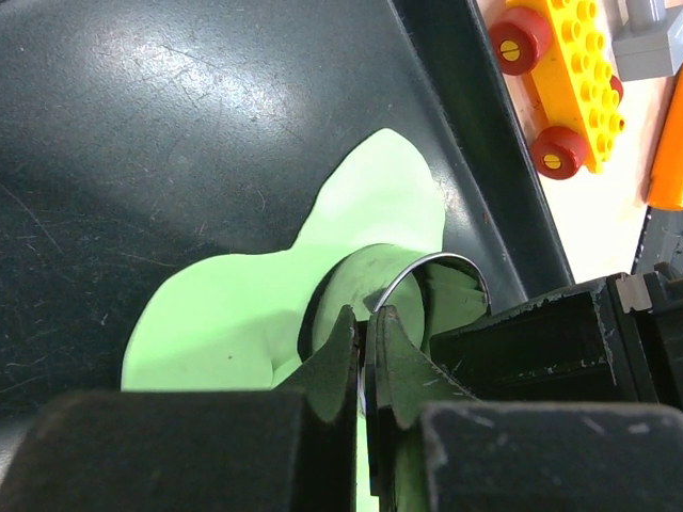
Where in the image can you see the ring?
(446, 261)

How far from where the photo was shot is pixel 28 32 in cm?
11.4

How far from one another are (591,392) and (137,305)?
138 mm

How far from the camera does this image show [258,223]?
156mm

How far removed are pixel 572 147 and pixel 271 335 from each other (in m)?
0.173

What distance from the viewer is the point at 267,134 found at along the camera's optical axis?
15.3 cm

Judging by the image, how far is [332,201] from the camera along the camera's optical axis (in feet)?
0.561

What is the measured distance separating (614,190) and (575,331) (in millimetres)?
216

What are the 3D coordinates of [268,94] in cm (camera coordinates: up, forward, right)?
(5.3, 15.1, -2.3)

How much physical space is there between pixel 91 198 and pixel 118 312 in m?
0.032

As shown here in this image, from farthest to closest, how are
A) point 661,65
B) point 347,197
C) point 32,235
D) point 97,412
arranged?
point 661,65, point 347,197, point 32,235, point 97,412

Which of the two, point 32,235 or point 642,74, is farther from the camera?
point 642,74

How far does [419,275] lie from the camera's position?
0.195m

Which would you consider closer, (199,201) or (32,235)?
(32,235)

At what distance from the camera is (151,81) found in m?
0.131

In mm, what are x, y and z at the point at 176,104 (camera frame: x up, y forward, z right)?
(44, 136, -47)

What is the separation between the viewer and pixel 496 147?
0.201 m

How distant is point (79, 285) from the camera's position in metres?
0.129
